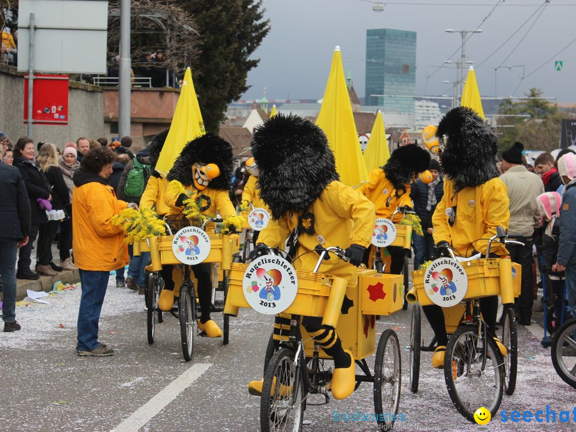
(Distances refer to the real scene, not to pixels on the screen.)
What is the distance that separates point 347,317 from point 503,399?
6.14ft

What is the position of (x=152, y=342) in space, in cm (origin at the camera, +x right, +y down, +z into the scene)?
(-140, 130, 930)

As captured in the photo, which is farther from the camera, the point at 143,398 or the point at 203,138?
the point at 203,138

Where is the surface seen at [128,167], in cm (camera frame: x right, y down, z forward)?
(-248, -76, 1410)

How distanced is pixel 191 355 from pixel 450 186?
2.96 meters

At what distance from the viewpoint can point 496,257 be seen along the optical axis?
730 centimetres

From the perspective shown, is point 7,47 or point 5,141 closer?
point 5,141

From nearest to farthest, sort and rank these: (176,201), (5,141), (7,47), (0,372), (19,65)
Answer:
(0,372) → (176,201) → (5,141) → (19,65) → (7,47)

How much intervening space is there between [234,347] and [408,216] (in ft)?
11.8

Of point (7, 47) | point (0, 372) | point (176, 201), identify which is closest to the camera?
point (0, 372)

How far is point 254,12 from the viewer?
45909 mm

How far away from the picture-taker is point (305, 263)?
20.1 feet

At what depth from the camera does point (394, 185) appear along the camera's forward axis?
1165cm

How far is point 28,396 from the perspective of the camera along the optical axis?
709 centimetres

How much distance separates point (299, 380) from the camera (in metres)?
5.57

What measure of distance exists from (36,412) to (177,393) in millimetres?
1121

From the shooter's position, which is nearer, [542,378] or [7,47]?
[542,378]

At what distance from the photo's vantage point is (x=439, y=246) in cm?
690

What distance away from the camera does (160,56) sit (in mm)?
34069

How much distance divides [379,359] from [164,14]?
2905cm

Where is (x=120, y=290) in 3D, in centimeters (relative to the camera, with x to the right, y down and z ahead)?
(-243, 108, 1310)

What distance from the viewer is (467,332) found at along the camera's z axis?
6.56m

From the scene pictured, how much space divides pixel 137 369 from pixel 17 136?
15.9m
